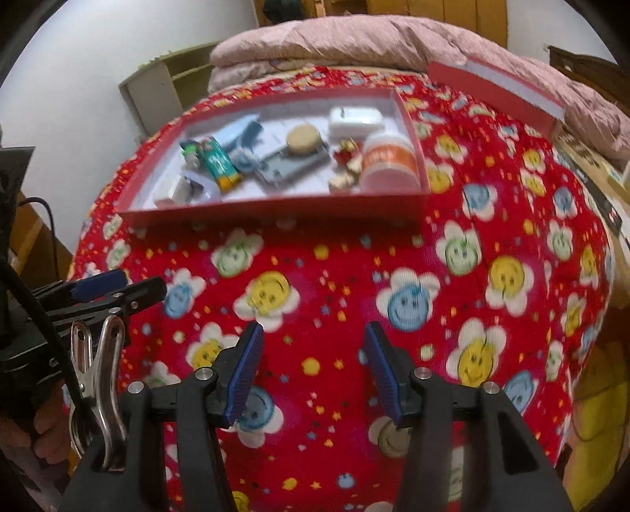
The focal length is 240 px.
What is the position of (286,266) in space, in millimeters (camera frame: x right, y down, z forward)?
(-19, 1, 159)

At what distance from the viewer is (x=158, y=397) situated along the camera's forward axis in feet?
0.205

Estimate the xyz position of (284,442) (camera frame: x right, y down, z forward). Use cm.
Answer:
(-1.7, 9.8, 10.7)

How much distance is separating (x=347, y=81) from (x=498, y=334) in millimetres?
482

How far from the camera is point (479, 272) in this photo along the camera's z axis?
13.0 cm

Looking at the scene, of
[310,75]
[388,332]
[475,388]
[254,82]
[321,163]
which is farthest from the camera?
[254,82]

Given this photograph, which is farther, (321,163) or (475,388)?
(321,163)

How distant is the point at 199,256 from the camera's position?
0.174 m

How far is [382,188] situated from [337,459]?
0.529ft

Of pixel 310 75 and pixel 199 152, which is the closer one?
pixel 199 152

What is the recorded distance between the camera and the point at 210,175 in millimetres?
213

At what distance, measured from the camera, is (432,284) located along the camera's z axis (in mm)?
137

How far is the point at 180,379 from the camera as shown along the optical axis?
0.429ft

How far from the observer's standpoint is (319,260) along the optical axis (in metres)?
0.158

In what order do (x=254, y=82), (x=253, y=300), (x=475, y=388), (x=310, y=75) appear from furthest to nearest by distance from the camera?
(x=254, y=82)
(x=310, y=75)
(x=253, y=300)
(x=475, y=388)

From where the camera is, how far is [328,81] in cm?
37.7

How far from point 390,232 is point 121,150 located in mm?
1614

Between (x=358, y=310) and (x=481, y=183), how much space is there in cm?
14.7

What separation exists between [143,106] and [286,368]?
66.27 inches

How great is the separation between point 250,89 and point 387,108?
360 mm

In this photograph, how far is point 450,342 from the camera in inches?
4.62

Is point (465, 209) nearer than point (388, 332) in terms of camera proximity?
No

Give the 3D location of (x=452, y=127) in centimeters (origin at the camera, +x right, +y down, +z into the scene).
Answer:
(15.7, -15.8, 21.2)
